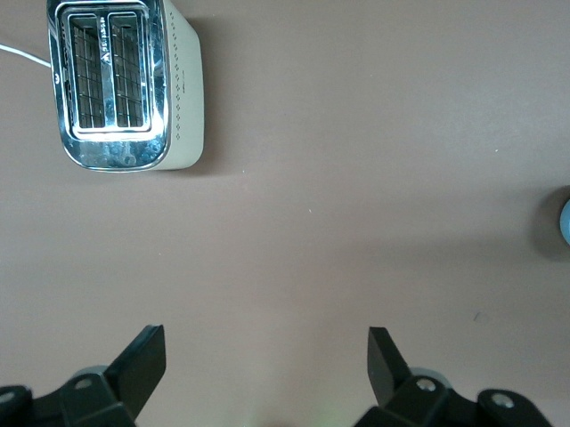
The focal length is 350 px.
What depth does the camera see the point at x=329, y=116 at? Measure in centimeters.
It's 60.4 centimeters away.
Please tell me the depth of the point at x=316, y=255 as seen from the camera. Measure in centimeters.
About 64.1 centimeters from the camera.
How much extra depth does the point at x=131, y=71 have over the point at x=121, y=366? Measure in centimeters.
The point at x=131, y=71 sits 35.7 centimeters further back.
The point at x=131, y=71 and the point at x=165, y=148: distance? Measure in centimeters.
They're about 12.6 centimeters apart.
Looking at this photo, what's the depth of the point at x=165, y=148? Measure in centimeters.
It's roughly 45.3 centimeters from the lens.
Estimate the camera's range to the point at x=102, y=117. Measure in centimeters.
Around 49.4 centimeters.
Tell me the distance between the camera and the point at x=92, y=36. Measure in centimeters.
Approximately 48.3 centimeters.
